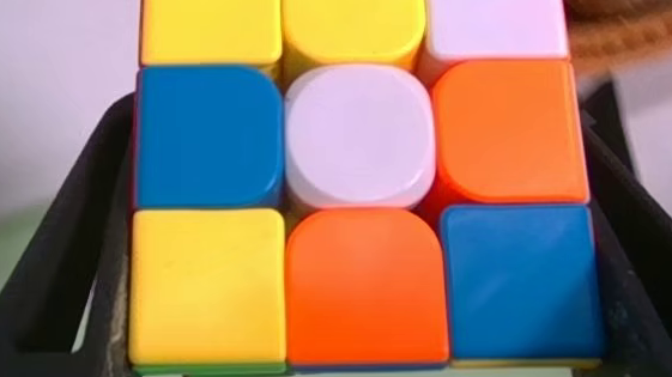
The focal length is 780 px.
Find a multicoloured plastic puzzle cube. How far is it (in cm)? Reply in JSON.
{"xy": [361, 138], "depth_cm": 9.8}
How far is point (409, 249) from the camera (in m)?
0.095
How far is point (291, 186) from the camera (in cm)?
9.9
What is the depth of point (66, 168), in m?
0.332
